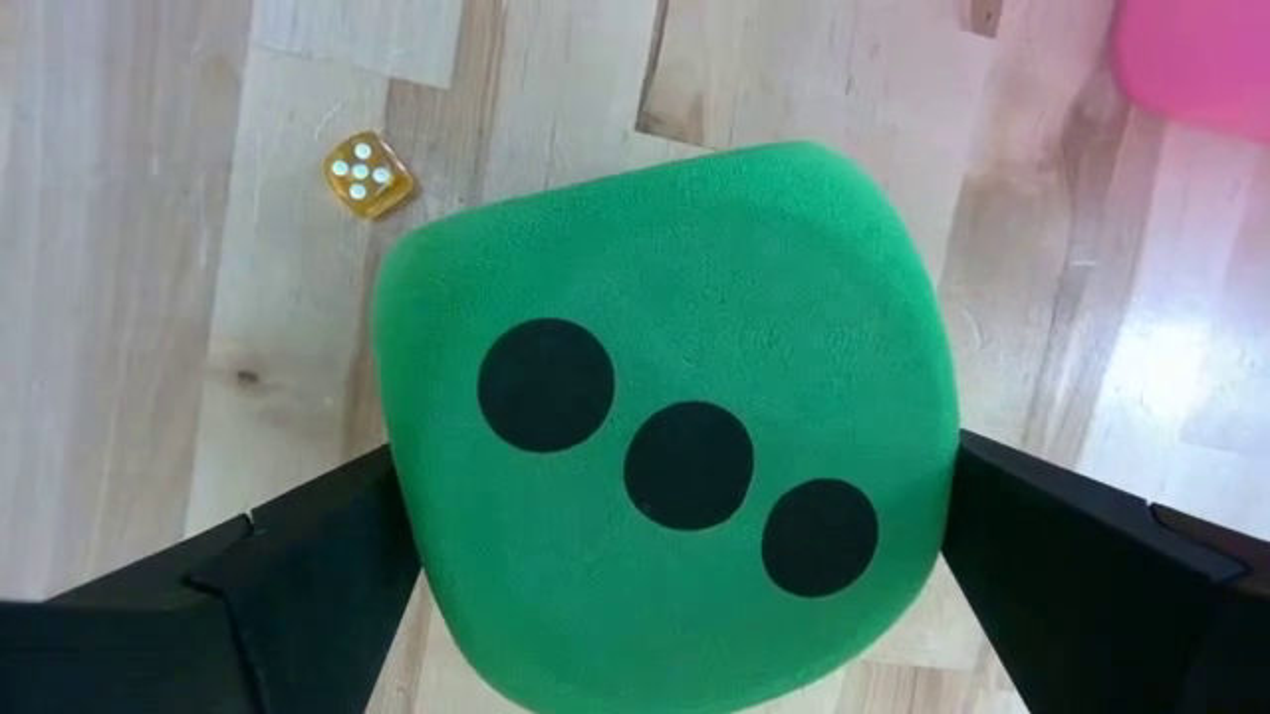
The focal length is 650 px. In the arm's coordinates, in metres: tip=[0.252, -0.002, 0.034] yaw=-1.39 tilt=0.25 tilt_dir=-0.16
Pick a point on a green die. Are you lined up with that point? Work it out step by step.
Green die: at (663, 346)
Going straight down, the gripper lands at: (696, 464)
Offset right in the picture ≈ -0.009 m
Offset up in the picture ≈ 0.023 m
Picture right, in the arm's axes = (cos(yaw), sin(yaw)) = (cos(-1.39), sin(-1.39)) = (0.180, -0.984)
Picture up, in the arm's axes = (-sin(yaw), cos(yaw)) = (0.984, 0.180)
Move = offset right × picture right + offset up × picture up = -0.009 × (0.180, -0.984) + 0.023 × (0.984, 0.180) = (0.021, 0.013) m
Target = tip + move = (0.252, -0.002) + (0.021, 0.013) = (0.273, 0.011) m
Distance to move = √(0.021² + 0.013²) = 0.025 m
Lined up (within 0.02 m)? 0.025 ≥ 0.02, so no
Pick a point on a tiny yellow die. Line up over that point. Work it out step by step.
Tiny yellow die: at (368, 175)
Going straight down, the gripper lands at: (696, 464)
Offset right in the picture ≈ -0.066 m
Offset up in the picture ≈ 0.053 m
Picture right, in the arm's axes = (cos(yaw), sin(yaw)) = (cos(-1.39), sin(-1.39)) = (0.180, -0.984)
Picture up, in the arm's axes = (-sin(yaw), cos(yaw)) = (0.984, 0.180)
Move = offset right × picture right + offset up × picture up = -0.066 × (0.180, -0.984) + 0.053 × (0.984, 0.180) = (0.040, 0.074) m
Target = tip + move = (0.252, -0.002) + (0.040, 0.074) = (0.292, 0.072) m
Distance to move = √(0.040² + 0.074²) = 0.084 m
Lined up already (within 0.02 m)? 0.084 ≥ 0.02, so no
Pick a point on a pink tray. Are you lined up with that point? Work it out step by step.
Pink tray: at (1193, 42)
Going straight down, the gripper lands at: (696, 464)
Offset right in the picture ≈ 0.139 m
Offset up in the picture ≈ 0.093 m
Picture right, in the arm's axes = (cos(yaw), sin(yaw)) = (cos(-1.39), sin(-1.39)) = (0.180, -0.984)
Picture up, in the arm's axes = (-sin(yaw), cos(yaw)) = (0.984, 0.180)
Move = offset right × picture right + offset up × picture up = 0.139 × (0.180, -0.984) + 0.093 × (0.984, 0.180) = (0.117, -0.120) m
Target = tip + move = (0.252, -0.002) + (0.117, -0.120) = (0.369, -0.122) m
Distance to move = √(0.117² + (-0.120)²) = 0.168 m
Lined up (within 0.02 m)? 0.168 ≥ 0.02, so no
